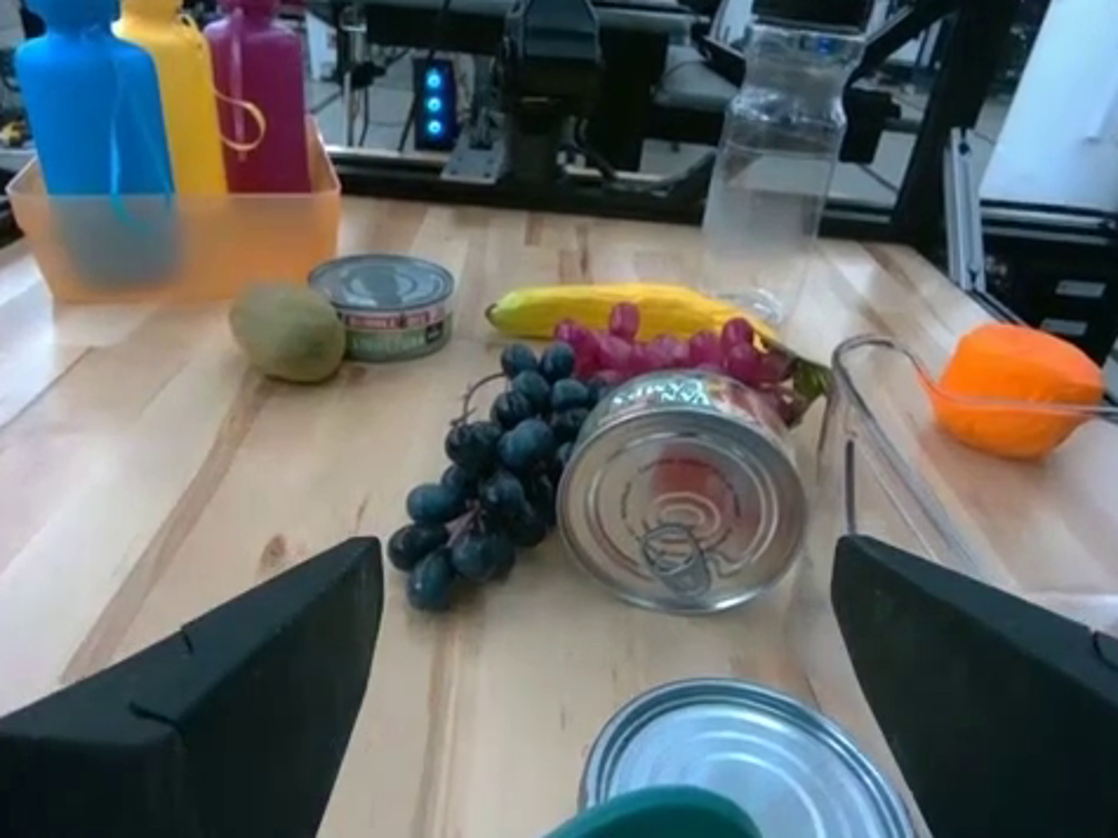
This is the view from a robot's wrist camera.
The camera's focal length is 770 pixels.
Prompt: Seen from the camera, does reaching the kiwi from its right put the hand between the dark grapes at (488, 471) and the kiwi?
Response: yes

Prompt: Suppose I rotate this shot 90° counterclockwise to make it portrait. Will the banana sit lower or higher in the frame than the kiwi?
Response: higher

Prompt: If you stood in front of the camera looking at it, would the flat tin at (382, 304) be on your left?
Response: no

Prompt: Relative to the flat tin at (382, 304), is the camera's pointing error a rightward one?
Response: yes

